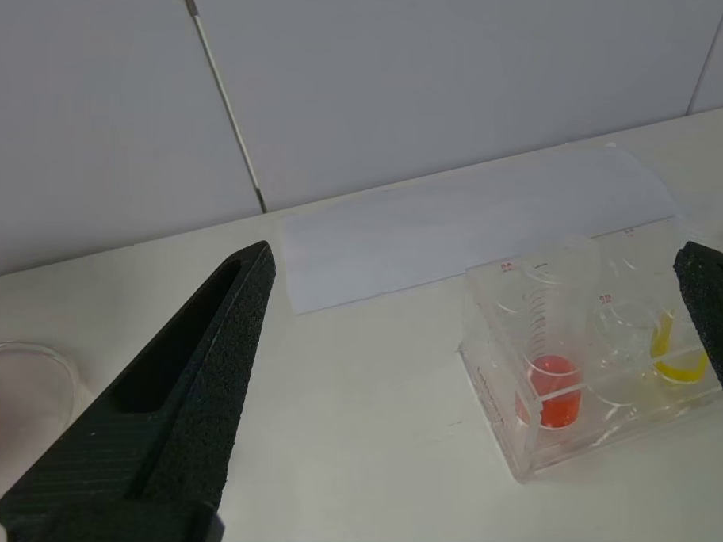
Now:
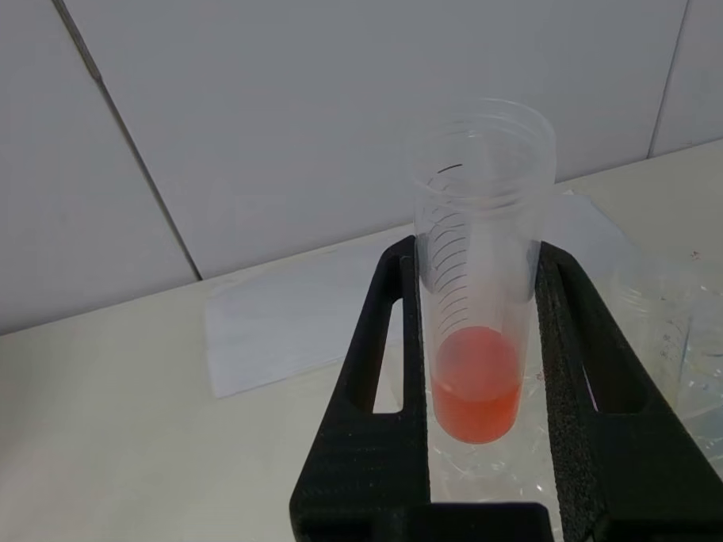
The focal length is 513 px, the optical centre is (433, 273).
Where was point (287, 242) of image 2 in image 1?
[348, 180]
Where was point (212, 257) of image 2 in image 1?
[280, 191]
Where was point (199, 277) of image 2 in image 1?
[264, 210]
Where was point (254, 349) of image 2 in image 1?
[325, 275]
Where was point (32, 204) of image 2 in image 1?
[128, 133]
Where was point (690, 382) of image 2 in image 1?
out of view
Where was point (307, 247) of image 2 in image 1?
[365, 186]
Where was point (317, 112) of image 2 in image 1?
[388, 56]
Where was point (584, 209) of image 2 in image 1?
[626, 161]
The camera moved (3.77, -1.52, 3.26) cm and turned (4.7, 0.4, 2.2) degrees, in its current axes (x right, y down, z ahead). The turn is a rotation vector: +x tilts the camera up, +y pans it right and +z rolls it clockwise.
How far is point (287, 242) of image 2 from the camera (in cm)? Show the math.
In image 1: (348, 180)
Lens distortion: small
Corrected for the turn = (348, 180) rotated by (-4.7, -0.4, -2.2) degrees = (343, 226)
Parallax in x = 343 - 287 = 56 px
Pixels from centre = 343 - 433 = -90 px
Depth = (focal length * move right - pixels from centre * move ahead) / parallax = (513 * 3.77 - (-90) * 3.26) / 56 = (1934.01 - (-293.4)) / 56 = 2227.41 / 56 = 39.8 cm
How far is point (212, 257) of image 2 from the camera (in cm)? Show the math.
In image 1: (280, 191)
Lens distortion: small
Corrected for the turn = (280, 191) rotated by (-4.7, -0.4, -2.2) degrees = (275, 239)
Parallax in x = 275 - 212 = 63 px
Pixels from centre = 275 - 433 = -158 px
Depth = (focal length * move right - pixels from centre * move ahead) / parallax = (513 * 3.77 - (-158) * 3.26) / 63 = (1934.01 - (-515.08)) / 63 = 2449.09 / 63 = 38.9 cm
